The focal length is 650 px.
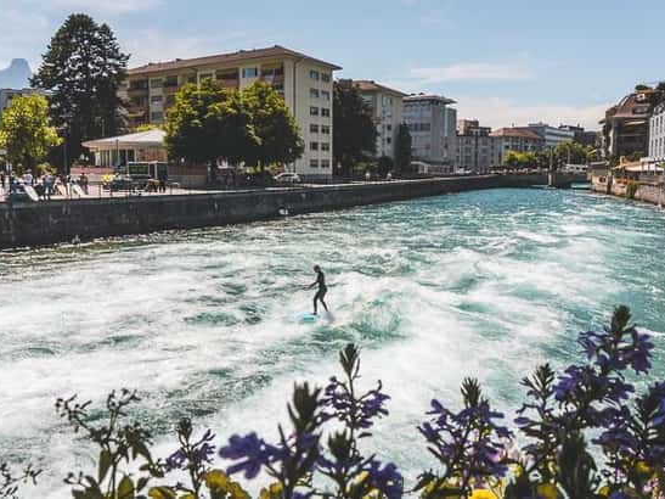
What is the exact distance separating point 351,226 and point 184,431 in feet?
130

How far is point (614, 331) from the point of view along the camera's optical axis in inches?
102

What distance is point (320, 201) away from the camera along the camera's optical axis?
56886 mm

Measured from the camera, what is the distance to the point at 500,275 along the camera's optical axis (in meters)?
23.1

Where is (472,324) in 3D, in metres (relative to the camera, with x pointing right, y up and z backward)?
(3.51, -1.88, -16.30)

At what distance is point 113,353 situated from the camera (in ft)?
45.4

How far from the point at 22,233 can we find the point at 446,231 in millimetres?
23245

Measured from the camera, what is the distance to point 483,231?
129ft

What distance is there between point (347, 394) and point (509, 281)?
2004 centimetres

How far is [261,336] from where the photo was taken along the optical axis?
597 inches

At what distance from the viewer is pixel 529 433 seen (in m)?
2.79

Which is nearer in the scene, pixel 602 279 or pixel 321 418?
pixel 321 418

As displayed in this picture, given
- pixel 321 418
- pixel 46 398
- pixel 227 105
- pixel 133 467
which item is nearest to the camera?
pixel 321 418

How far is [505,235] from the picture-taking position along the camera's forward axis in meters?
36.9

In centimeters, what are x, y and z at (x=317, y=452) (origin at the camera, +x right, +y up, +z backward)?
(-4, -56, -181)

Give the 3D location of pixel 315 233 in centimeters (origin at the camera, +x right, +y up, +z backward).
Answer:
(-100, 97, -3845)

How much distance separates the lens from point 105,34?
77.0 metres

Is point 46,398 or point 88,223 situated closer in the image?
point 46,398

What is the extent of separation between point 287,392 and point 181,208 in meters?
31.2

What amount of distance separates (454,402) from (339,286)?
997cm

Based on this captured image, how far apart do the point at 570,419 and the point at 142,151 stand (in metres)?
65.3

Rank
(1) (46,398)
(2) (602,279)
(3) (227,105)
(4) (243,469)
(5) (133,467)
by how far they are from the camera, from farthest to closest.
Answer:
(3) (227,105) > (2) (602,279) > (1) (46,398) > (5) (133,467) > (4) (243,469)
